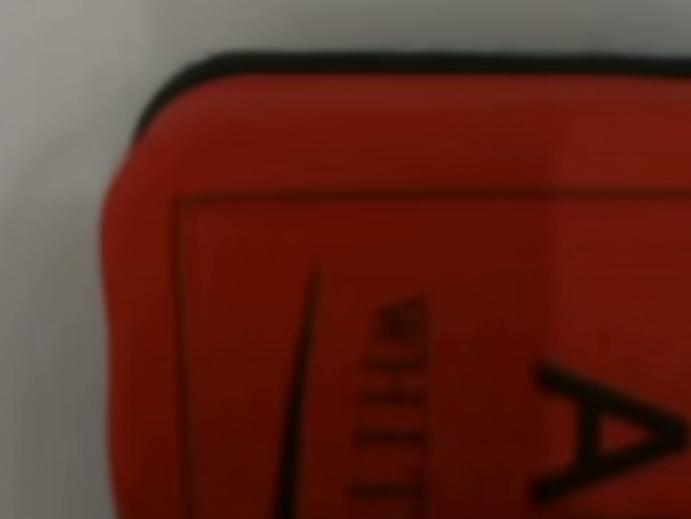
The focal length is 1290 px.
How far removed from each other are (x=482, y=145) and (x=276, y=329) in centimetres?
1.9

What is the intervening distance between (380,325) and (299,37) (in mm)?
36

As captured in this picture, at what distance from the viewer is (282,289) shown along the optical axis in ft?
0.298

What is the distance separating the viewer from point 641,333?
0.092m

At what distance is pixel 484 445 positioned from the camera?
0.094 meters

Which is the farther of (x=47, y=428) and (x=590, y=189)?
(x=47, y=428)

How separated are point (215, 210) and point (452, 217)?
0.64 inches

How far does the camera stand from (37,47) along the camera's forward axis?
11.6 cm

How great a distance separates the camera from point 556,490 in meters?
0.095

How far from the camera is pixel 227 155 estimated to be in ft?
0.293

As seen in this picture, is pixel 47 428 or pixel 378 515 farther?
pixel 47 428

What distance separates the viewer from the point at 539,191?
0.089 meters

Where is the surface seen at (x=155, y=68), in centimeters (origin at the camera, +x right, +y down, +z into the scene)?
(-1.7, -1.7, 11.7)

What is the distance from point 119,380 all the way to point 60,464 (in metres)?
0.042

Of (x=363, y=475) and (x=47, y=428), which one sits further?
(x=47, y=428)

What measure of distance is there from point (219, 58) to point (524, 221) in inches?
1.55

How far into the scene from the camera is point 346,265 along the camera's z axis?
0.297 feet

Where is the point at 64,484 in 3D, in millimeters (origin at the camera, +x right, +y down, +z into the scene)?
(-28, 23, 132)

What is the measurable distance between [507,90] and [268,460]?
32mm

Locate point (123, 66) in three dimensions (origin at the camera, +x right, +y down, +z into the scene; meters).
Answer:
(-0.019, -0.017, 0.117)

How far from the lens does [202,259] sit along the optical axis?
0.090 meters
